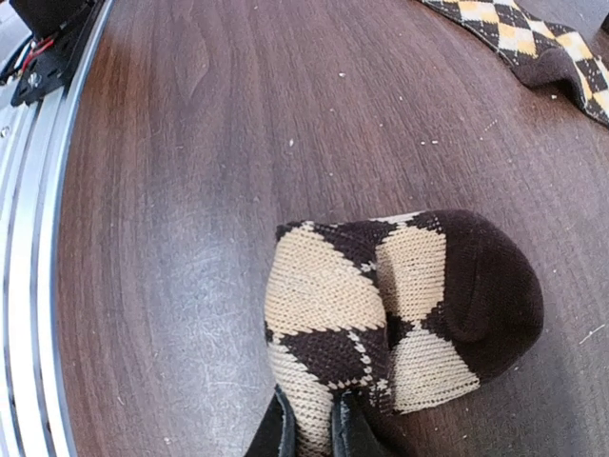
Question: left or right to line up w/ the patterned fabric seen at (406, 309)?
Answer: I'd say right.

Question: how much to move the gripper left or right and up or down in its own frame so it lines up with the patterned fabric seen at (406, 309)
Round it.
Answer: Move 0.03 metres right and 0.02 metres up.

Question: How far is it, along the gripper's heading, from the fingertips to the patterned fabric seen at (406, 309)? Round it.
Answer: That'd be 0.02 metres.

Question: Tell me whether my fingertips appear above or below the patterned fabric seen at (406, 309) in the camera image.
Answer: The fingertips appear below the patterned fabric seen at (406, 309) in the camera image.

